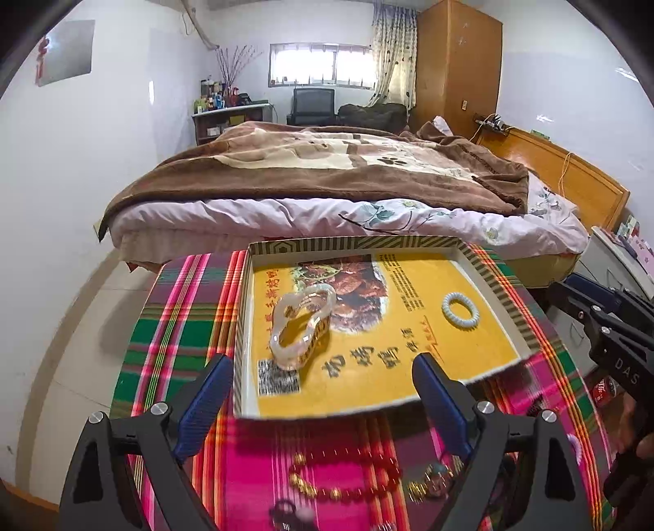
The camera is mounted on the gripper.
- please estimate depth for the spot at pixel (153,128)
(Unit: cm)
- 125.1 centimetres
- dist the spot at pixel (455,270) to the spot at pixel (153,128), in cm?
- 205.6 centimetres
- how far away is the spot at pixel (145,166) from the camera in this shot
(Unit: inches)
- 50.6 inches
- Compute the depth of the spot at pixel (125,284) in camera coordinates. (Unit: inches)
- 40.2 inches
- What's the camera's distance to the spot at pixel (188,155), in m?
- 0.756 metres
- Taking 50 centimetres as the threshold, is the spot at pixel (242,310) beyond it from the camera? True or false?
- false
